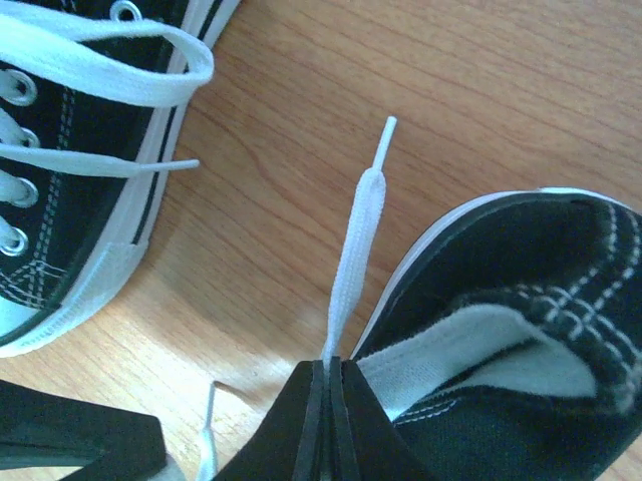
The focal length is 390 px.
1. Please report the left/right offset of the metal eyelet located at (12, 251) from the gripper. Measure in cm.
Should be 10 centimetres to the left.
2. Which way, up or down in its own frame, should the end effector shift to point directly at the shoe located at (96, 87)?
In the gripper's frame, pointing straight at the shoe located at (96, 87) requires the gripper to move up.
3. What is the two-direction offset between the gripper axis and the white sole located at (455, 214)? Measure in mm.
To center the white sole located at (455, 214) on the tool axis, the gripper moves 37 millimetres to the right and 29 millimetres up.
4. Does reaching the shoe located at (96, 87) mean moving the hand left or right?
I'd say left.
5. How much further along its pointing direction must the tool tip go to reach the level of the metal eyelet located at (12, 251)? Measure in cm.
I'd say 4 centimetres.
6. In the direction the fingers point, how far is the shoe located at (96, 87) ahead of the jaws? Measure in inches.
About 1 inch, forward only.
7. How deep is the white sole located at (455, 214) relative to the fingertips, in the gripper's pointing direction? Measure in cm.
About 4 centimetres along the axis.
